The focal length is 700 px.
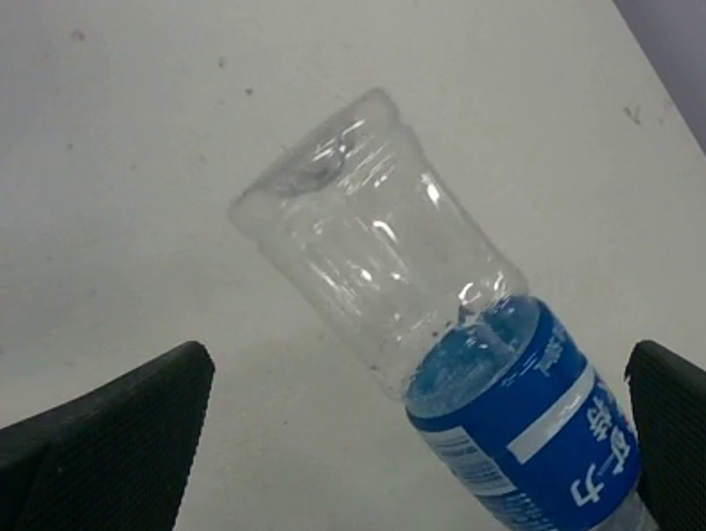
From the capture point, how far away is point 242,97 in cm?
49.0

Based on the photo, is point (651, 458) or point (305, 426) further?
point (305, 426)

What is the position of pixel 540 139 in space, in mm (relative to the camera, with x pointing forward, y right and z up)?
(625, 172, 116)

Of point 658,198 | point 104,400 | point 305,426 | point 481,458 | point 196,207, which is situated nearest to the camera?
point 104,400

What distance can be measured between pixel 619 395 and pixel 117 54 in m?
0.430

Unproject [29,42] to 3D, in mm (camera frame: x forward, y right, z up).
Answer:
(436, -187, 130)

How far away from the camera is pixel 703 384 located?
0.352ft

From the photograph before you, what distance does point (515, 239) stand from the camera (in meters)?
0.549

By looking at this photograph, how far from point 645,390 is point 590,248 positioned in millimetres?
485

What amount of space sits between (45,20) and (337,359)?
10.62 inches

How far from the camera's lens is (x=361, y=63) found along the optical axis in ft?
1.836

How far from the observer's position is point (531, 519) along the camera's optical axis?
240 millimetres

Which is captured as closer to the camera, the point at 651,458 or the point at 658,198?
the point at 651,458

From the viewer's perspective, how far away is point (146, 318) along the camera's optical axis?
0.392 metres

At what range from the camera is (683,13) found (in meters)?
0.797

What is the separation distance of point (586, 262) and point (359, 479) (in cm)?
29.1

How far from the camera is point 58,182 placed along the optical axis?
0.405m

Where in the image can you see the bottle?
[438, 330]
